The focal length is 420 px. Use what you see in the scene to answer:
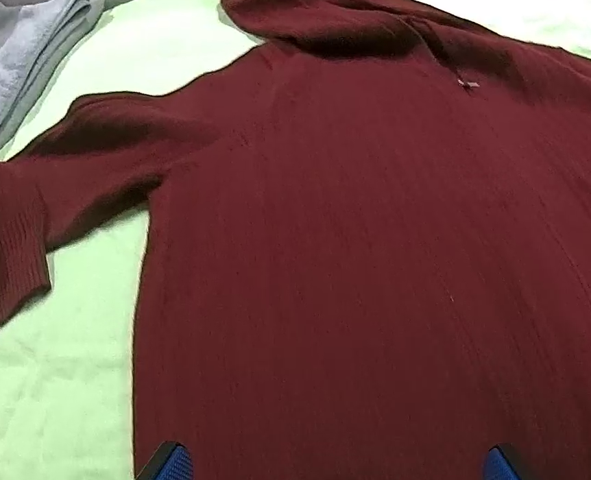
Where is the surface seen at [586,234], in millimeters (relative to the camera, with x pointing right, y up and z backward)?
(147, 10, -181)

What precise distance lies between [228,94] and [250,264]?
0.157m

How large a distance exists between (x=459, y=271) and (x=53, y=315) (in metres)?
0.220

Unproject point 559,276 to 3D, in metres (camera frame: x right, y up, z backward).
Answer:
(0.119, -0.012, -0.166)

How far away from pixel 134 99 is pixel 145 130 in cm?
4.6

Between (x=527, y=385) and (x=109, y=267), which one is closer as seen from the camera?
(x=527, y=385)

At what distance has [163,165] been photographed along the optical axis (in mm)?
265

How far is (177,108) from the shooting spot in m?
0.300

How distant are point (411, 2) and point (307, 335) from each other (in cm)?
35.1

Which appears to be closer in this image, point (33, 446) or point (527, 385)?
point (527, 385)

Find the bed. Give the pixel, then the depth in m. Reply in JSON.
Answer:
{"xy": [3, 421], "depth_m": 0.178}

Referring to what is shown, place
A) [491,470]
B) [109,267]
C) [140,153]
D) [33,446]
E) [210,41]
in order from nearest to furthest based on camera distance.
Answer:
[491,470]
[33,446]
[109,267]
[140,153]
[210,41]

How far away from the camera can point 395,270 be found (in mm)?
189

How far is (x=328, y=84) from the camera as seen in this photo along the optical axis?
294 millimetres

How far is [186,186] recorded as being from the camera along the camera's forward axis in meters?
0.249

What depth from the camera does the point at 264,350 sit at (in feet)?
0.574

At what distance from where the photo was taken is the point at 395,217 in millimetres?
209

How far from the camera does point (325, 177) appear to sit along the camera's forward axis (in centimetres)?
23.4
